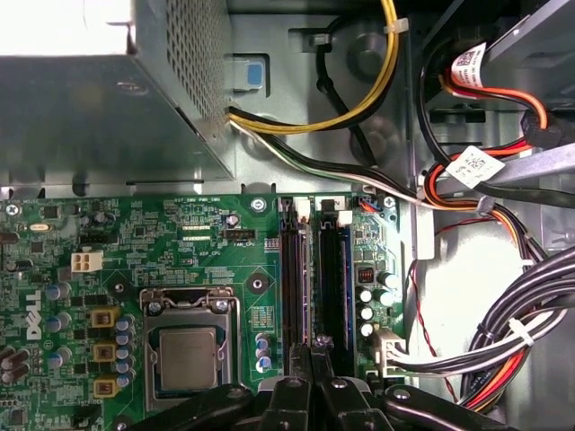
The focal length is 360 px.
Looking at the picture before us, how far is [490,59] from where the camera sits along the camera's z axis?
14.3 centimetres

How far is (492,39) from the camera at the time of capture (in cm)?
13.9

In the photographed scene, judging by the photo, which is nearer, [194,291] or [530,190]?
[530,190]

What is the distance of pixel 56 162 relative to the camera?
0.14 meters

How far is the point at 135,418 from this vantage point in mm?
192

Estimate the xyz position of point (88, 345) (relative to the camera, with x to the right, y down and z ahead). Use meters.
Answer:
(-0.108, 0.068, 0.192)

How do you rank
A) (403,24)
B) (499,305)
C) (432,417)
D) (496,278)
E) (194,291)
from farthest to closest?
(496,278)
(194,291)
(499,305)
(403,24)
(432,417)

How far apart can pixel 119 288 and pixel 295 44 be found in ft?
0.57

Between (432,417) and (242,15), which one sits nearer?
(432,417)

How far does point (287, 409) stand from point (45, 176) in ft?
0.53

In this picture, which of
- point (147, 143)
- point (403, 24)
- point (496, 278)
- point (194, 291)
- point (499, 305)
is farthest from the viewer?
point (496, 278)

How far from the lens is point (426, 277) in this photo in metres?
0.21

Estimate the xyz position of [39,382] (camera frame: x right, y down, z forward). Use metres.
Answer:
(-0.134, 0.088, 0.191)

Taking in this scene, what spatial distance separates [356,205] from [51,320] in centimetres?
17.7

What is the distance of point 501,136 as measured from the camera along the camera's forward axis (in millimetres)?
209

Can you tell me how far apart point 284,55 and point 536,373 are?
0.821 feet

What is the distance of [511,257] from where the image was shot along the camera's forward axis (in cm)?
21.9

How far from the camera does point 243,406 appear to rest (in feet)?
0.29

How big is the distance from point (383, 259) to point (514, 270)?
91 millimetres

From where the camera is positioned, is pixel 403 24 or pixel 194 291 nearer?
pixel 403 24

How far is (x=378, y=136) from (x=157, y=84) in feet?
0.54

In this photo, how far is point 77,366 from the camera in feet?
0.63

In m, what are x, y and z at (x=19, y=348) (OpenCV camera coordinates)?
(-0.145, 0.070, 0.191)
